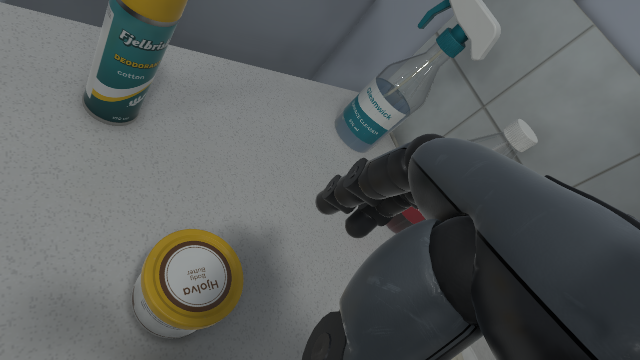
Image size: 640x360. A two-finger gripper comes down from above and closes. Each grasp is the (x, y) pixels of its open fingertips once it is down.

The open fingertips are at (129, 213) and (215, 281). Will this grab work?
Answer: No

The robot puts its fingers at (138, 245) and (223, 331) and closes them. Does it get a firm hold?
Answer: Yes

